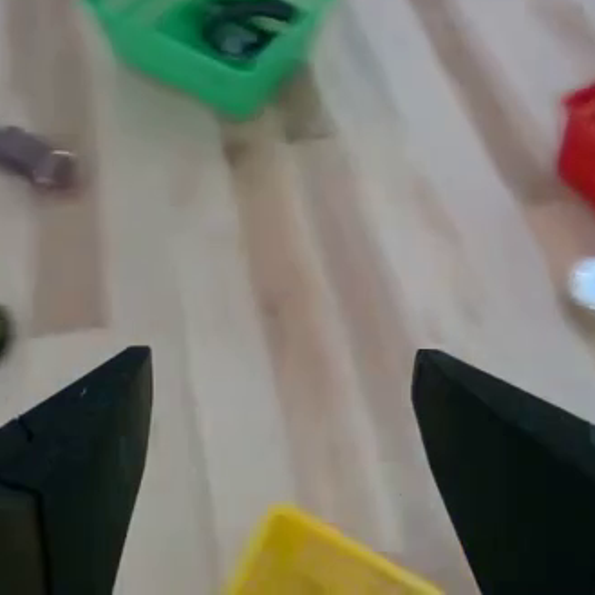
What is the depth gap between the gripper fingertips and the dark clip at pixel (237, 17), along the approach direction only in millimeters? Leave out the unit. 377
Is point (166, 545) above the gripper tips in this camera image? no
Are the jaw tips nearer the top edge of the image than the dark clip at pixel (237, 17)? no
